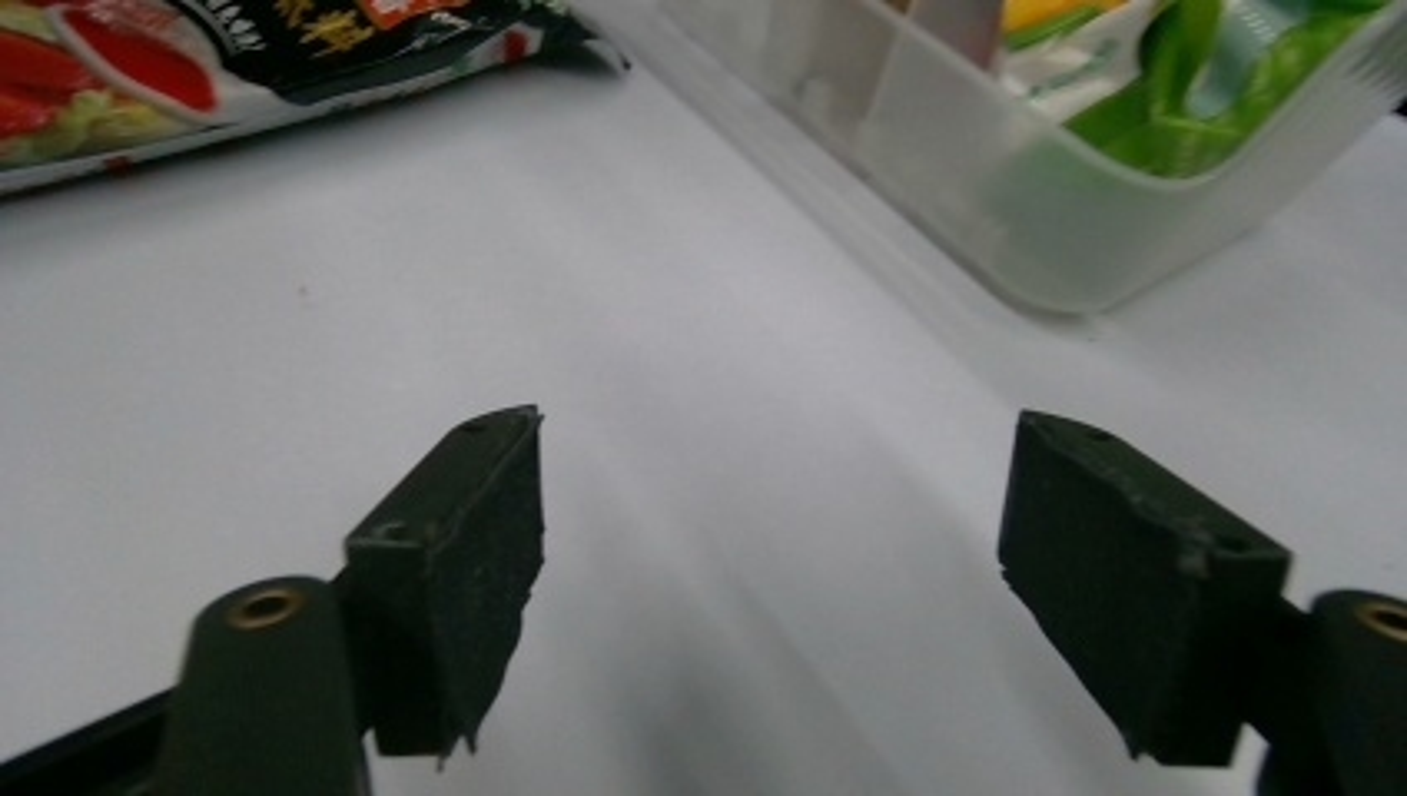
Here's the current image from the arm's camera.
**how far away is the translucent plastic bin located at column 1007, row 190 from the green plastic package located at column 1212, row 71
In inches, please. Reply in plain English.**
I get 1.9 inches.

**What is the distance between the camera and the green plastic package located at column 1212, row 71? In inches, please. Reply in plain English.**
5.6 inches.

